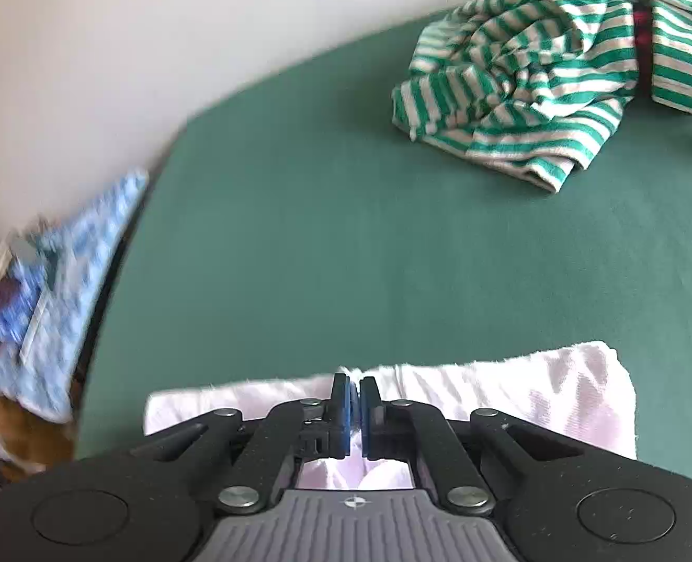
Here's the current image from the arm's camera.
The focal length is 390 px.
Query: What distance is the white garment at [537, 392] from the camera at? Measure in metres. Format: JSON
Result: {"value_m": 0.135}
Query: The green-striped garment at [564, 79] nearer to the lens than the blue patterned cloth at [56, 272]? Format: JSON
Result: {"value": true}
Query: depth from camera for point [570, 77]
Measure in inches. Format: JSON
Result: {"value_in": 9.3}
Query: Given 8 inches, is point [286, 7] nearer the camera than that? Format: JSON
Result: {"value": false}
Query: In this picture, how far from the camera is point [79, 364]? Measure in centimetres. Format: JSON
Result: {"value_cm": 50.1}
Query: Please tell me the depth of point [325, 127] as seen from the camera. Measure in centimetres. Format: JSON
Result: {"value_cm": 40.6}
